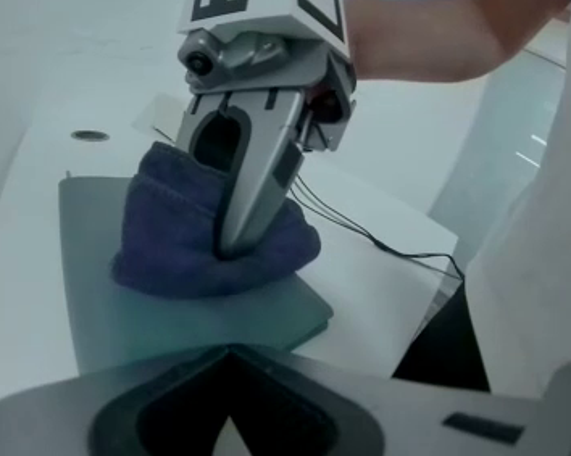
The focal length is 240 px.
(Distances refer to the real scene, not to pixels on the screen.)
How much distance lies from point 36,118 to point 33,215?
0.357 m

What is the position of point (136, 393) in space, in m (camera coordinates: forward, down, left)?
(0.057, 0.053, 0.043)

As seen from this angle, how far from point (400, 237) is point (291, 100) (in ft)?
1.215

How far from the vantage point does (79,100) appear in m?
0.329

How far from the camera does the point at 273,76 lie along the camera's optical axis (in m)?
0.127

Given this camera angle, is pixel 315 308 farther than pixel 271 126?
Yes

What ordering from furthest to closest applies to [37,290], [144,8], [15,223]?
[144,8] > [15,223] > [37,290]

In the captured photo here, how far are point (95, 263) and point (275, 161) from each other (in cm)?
12.2

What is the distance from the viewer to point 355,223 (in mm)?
392

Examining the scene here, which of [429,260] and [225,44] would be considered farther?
[429,260]

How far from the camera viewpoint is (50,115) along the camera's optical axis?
0.979ft

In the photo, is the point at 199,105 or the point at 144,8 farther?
the point at 144,8

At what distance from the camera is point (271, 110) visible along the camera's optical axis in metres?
0.129

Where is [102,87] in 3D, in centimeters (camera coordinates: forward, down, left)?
(34.9, -28.4, 34.4)

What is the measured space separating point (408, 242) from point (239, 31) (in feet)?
1.366

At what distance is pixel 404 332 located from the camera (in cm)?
20.1

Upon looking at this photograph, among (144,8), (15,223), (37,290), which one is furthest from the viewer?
(144,8)

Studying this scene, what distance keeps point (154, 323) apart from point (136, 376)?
0.159 ft

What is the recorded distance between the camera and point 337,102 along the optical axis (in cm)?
14.7

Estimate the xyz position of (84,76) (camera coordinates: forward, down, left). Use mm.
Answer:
(312, -296, 361)

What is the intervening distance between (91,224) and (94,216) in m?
0.010

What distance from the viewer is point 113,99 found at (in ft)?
1.238

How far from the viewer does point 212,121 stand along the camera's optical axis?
15.2 cm
